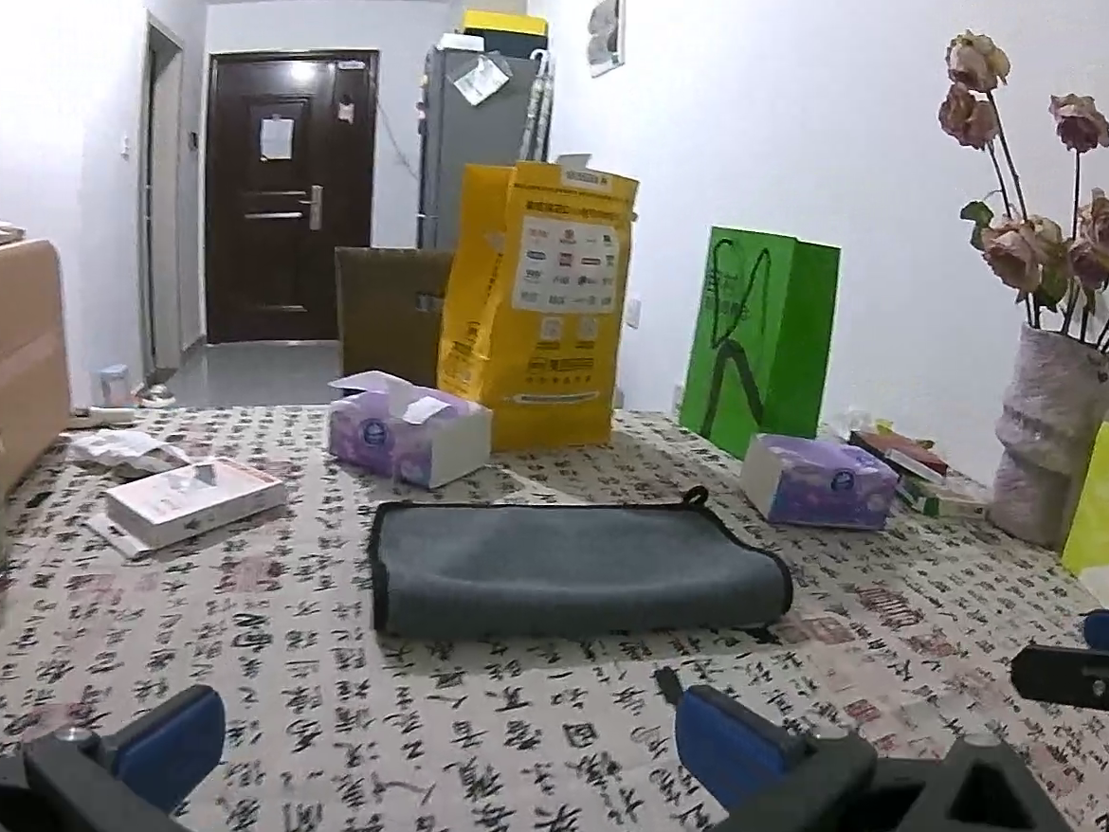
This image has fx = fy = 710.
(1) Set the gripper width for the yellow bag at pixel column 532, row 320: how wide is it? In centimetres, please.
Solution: 19.3 centimeters.
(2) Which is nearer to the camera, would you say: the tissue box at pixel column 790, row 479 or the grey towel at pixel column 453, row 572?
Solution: The grey towel.
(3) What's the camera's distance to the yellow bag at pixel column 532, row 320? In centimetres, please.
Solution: 68.2 centimeters.
